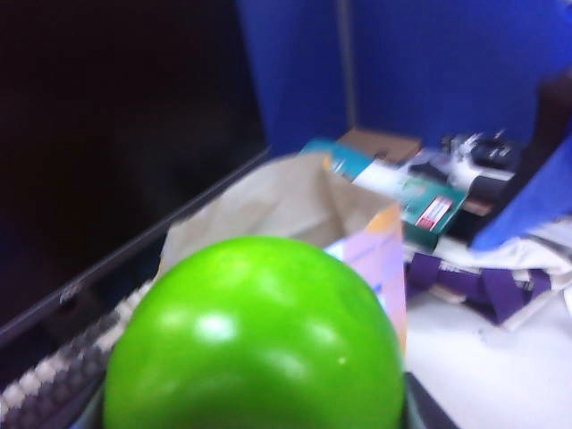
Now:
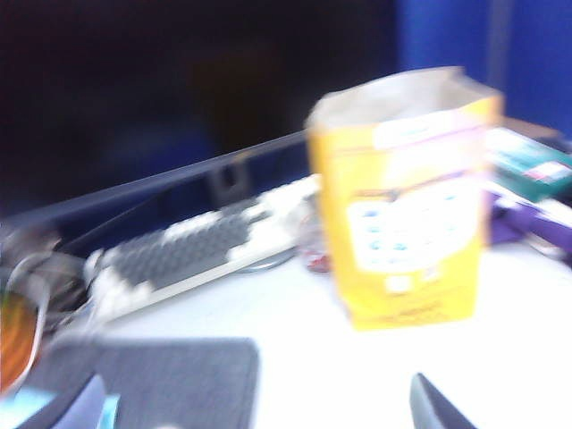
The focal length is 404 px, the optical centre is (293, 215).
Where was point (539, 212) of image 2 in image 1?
[441, 260]
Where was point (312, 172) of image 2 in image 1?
hidden
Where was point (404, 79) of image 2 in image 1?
[272, 170]
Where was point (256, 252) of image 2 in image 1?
hidden
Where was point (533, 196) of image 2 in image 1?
[430, 243]
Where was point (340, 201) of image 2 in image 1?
hidden
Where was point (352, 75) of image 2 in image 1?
[202, 141]
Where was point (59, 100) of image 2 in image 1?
out of view
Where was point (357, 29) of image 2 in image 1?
[195, 87]
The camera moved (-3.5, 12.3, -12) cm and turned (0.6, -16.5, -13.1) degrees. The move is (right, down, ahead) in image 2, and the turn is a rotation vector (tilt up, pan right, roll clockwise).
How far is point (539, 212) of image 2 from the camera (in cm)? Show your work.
Same point in image 1: (441, 260)
Lens distortion: small
Corrected for the turn = (441, 260) rotated by (-0.6, 16.5, 13.1) degrees = (574, 325)
Disparity in y = 325 - 212 = 113 px
Pixels from centre = 325 - 215 = 110 px
Depth = (focal length × move down - pixels from centre × move ahead) / disparity = (404 × 12.3 - 110 × (-12)) / 113 = (4969.2 - (-1320)) / 113 = 6289.2 / 113 = 55.7 cm
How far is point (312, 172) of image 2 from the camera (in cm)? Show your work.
Same point in image 1: hidden, so can't triangulate
Depth ≈ 77.5 cm
